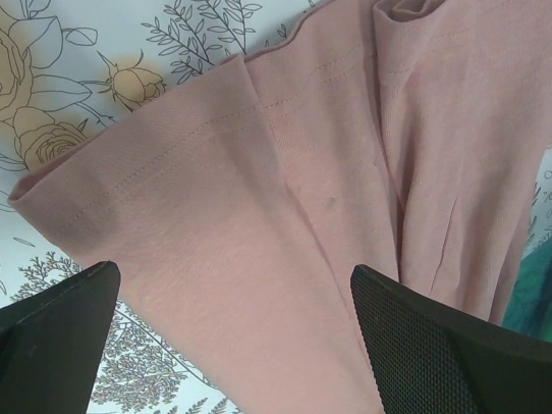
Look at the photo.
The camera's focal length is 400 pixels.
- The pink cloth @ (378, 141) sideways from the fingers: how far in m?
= 0.067 right
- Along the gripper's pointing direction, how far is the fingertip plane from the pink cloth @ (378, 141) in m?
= 0.065
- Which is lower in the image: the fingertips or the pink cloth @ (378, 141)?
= the fingertips
